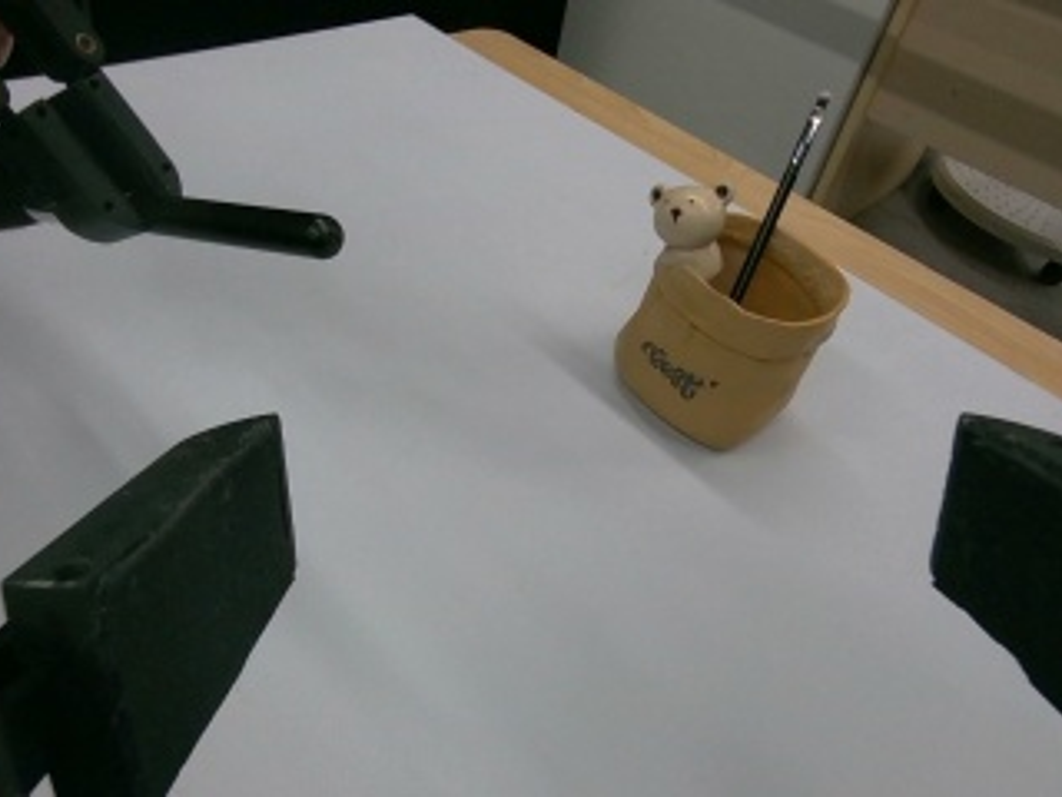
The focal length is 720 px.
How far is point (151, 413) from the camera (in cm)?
29.0
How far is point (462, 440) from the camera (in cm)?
30.6
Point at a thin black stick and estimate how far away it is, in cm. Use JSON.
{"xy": [768, 224], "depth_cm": 31.1}
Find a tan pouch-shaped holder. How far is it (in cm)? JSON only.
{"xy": [731, 353], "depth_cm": 28.4}
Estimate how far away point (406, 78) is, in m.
0.543
